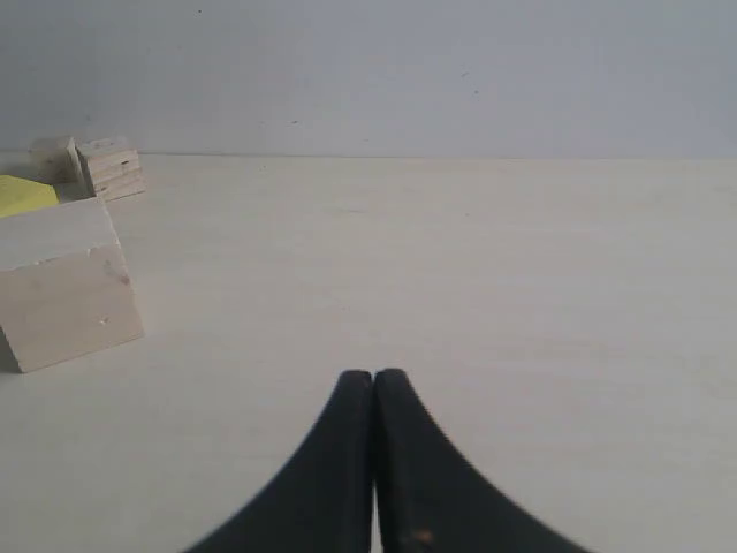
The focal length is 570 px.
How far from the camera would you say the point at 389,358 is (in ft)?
1.28

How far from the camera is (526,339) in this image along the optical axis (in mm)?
406

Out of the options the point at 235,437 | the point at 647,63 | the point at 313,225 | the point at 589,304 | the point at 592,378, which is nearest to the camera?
the point at 235,437

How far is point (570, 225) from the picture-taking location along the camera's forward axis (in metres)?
0.55

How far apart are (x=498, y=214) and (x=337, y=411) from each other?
0.49 meters

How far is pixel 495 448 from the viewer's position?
326 millimetres

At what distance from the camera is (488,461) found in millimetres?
318

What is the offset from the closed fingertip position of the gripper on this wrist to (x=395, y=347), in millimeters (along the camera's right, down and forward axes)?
(19, 32, 279)

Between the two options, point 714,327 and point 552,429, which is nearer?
point 552,429

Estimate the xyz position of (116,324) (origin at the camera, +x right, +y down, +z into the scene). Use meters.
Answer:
(-0.176, 0.049, 0.404)

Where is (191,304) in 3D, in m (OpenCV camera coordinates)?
(-0.136, 0.039, 0.442)

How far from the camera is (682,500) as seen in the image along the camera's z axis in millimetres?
298

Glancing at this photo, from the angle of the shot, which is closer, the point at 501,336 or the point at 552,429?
the point at 552,429

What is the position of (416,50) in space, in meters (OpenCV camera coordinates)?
(0.054, -0.222, 0.618)

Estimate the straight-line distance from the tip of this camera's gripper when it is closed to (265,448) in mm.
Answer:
230

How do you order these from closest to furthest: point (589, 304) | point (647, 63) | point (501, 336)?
point (501, 336), point (589, 304), point (647, 63)

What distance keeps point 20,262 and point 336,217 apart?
0.926 feet

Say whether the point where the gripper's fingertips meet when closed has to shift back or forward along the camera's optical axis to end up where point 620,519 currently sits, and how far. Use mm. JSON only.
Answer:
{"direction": "forward", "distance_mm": 169}

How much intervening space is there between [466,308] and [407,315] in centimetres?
4.8

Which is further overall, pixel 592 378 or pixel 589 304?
pixel 589 304

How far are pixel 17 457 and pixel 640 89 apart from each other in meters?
0.66

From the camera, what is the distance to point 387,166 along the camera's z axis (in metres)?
0.67

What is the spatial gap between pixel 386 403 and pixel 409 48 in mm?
578

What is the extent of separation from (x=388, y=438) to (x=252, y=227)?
1.546 ft

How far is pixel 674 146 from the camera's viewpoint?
66.6 cm

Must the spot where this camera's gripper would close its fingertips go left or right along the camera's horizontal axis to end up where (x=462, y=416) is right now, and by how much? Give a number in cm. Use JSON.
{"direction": "right", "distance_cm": 5.6}

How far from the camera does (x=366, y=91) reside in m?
0.65
